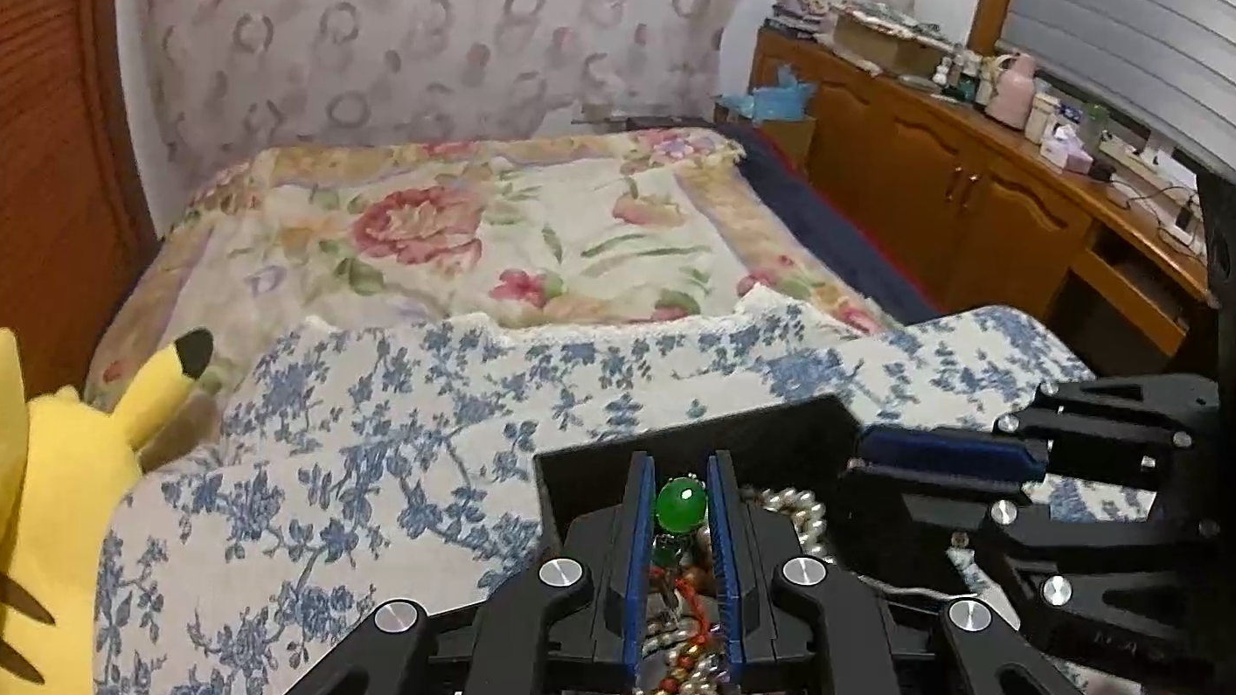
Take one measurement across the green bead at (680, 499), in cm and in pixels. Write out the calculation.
Actual size ≈ 1.4 cm
Edge pixels: (680, 476), (680, 534)
Size in the image = 534 − 476 = 58 px
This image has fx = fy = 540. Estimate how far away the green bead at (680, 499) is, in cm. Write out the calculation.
Distance = focal length × actual size / size in the image = 540 × 1.4 / 58 = 13.0 cm
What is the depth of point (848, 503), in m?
0.143
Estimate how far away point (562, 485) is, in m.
0.184
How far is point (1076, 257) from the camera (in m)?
1.040
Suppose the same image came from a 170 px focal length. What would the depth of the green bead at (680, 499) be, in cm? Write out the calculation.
Distance = focal length × actual size / size in the image = 170 × 1.4 / 58 = 4.1 cm
